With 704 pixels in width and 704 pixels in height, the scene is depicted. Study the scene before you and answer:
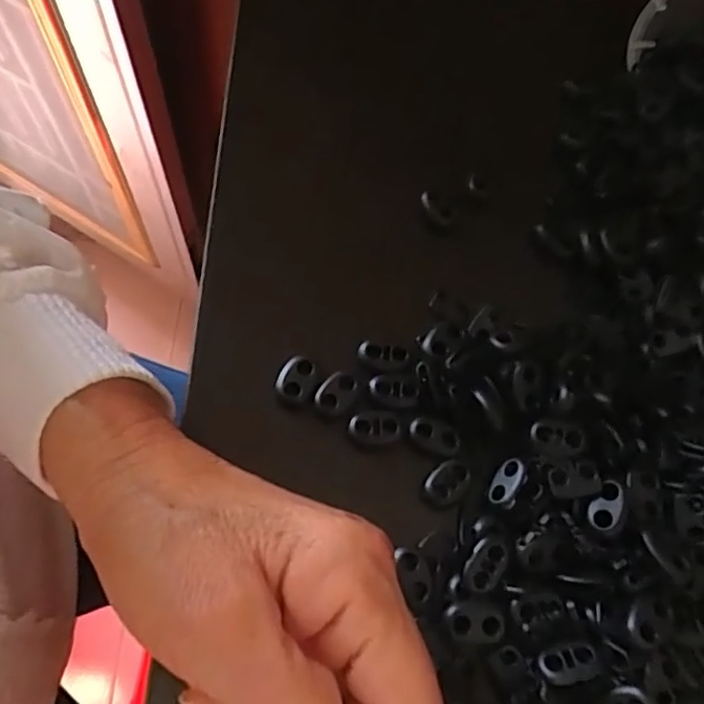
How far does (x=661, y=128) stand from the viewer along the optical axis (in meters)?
0.296

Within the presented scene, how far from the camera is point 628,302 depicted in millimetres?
266

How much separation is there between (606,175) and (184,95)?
562 millimetres

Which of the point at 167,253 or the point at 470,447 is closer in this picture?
the point at 470,447

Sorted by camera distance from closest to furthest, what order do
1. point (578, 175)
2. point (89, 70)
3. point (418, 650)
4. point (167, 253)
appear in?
1. point (418, 650)
2. point (578, 175)
3. point (89, 70)
4. point (167, 253)

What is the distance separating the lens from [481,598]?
21.6 cm

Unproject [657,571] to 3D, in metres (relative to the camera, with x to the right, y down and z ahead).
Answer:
(0.106, 0.076, 0.215)

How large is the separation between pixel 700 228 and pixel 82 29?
48.9cm

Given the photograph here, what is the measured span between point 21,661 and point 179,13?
0.547 m

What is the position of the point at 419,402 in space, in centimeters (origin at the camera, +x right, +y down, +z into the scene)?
(2.6, 2.0, 24.4)

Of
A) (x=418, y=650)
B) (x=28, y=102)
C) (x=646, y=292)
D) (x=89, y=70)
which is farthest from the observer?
(x=28, y=102)

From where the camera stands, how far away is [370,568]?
15.9 centimetres

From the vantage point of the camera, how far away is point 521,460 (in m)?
0.233

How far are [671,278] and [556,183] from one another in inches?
2.95

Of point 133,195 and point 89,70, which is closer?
point 89,70

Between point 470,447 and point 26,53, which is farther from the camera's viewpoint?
point 26,53

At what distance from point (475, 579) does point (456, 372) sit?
0.077 metres

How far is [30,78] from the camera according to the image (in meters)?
0.650

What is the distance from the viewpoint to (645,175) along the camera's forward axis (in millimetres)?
287

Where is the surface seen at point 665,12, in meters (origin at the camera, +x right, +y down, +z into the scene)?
(0.155, -0.168, 0.308)

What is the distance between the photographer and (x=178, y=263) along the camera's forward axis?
2.771ft

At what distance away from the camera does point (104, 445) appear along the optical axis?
18.0 cm

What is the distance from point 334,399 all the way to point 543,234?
0.127 m
